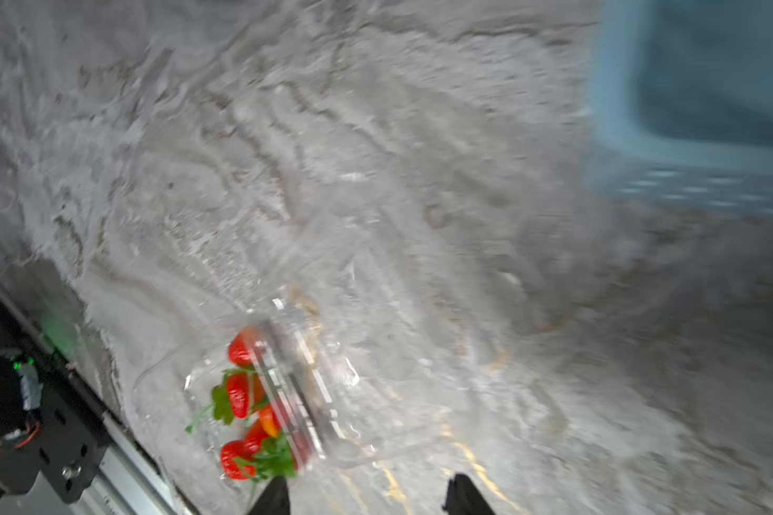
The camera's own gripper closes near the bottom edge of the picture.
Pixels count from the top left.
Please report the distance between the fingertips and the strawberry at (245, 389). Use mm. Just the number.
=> 139
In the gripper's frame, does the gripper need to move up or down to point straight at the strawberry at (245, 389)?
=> down
